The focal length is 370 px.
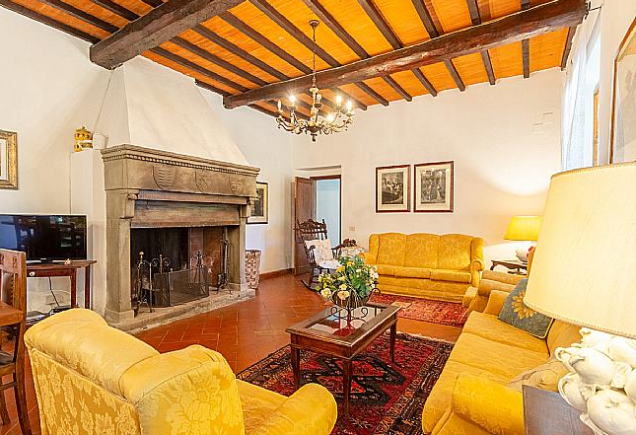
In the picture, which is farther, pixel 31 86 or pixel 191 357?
pixel 31 86

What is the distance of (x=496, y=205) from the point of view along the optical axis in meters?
6.18

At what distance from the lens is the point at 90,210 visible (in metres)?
4.38

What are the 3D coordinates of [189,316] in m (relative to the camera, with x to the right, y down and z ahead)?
(-1.66, 1.27, 4.76)

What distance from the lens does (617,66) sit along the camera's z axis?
217cm

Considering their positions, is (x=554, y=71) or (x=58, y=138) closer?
(x=58, y=138)

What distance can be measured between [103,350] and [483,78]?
6536mm

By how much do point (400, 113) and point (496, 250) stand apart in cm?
299

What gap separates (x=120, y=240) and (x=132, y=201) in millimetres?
462

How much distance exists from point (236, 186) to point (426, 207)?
3.49 m

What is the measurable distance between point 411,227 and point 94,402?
20.9 ft

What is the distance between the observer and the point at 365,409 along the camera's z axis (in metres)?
2.52

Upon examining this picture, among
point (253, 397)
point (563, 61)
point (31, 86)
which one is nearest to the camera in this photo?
point (253, 397)

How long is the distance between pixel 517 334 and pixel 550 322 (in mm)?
270

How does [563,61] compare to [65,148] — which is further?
[563,61]

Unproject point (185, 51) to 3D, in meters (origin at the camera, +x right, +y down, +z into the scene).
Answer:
(-1.74, -2.18, 4.78)

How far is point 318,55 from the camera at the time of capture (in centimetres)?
498

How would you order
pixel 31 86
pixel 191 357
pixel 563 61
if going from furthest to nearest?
pixel 563 61
pixel 31 86
pixel 191 357

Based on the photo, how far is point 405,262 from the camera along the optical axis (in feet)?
20.3

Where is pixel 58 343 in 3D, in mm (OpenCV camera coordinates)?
(-817, 397, 1153)

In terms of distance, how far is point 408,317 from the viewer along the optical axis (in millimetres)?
4676

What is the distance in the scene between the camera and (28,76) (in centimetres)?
411

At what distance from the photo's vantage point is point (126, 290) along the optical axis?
4201mm
